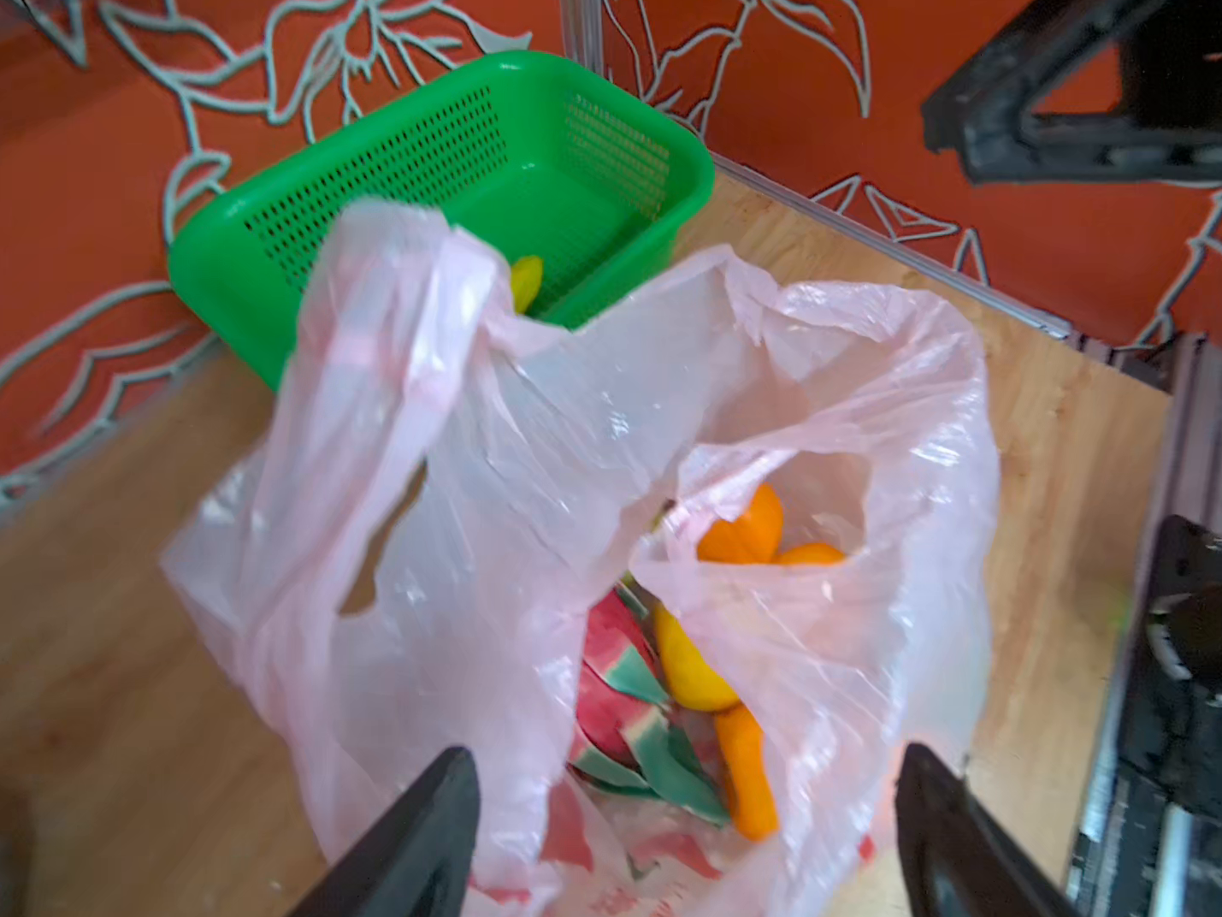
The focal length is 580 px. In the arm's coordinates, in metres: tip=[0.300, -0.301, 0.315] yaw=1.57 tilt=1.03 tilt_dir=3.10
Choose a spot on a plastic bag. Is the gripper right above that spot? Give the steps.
Plastic bag: at (699, 371)
Where the gripper would land: (642, 817)
Offset right in the image ~ 0.020 m
Offset up in the image ~ 0.175 m
Image right, in the arm's axes = (cos(yaw), sin(yaw)) = (cos(1.57), sin(1.57)) = (0.001, 1.000)
Image up, in the arm's axes = (-sin(yaw), cos(yaw)) = (-1.000, 0.001)
Move = offset right * image right + offset up * image up = 0.020 * (0.001, 1.000) + 0.175 * (-1.000, 0.001) = (-0.175, 0.020) m
Target = tip + move = (0.300, -0.301) + (-0.175, 0.020) = (0.125, -0.281) m
Distance to move = sqrt((-0.175)**2 + 0.020**2) = 0.176 m
Lined up (within 0.02 m)? 0.176 >= 0.02, so no
